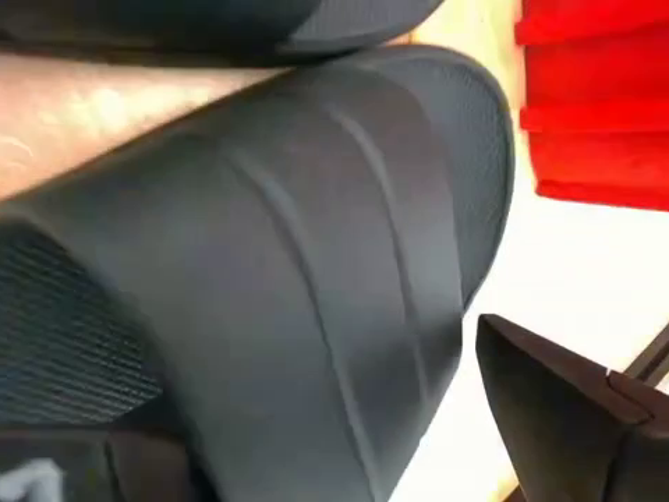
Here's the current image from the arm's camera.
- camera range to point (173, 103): 4.1in
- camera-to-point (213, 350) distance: 2.6in
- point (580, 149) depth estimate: 6.1in
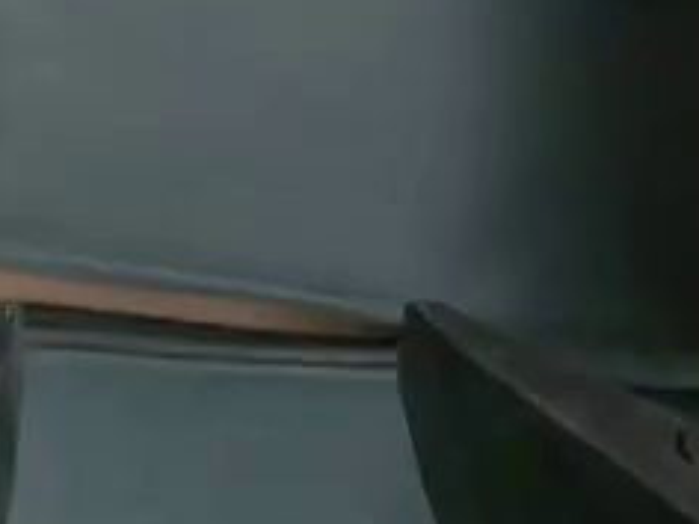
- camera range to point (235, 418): 6.9in
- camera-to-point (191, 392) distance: 6.7in
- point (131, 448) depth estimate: 6.6in
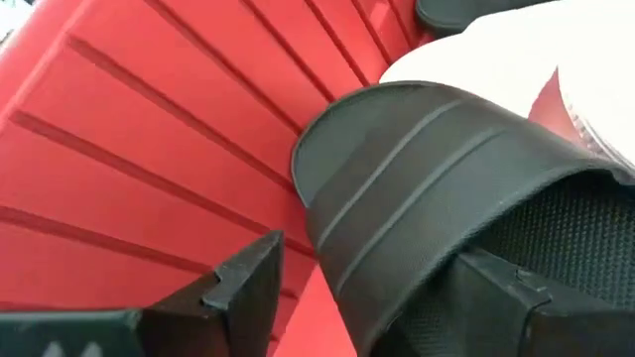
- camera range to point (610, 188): 3.9in
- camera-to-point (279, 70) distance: 6.8in
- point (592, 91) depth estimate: 5.1in
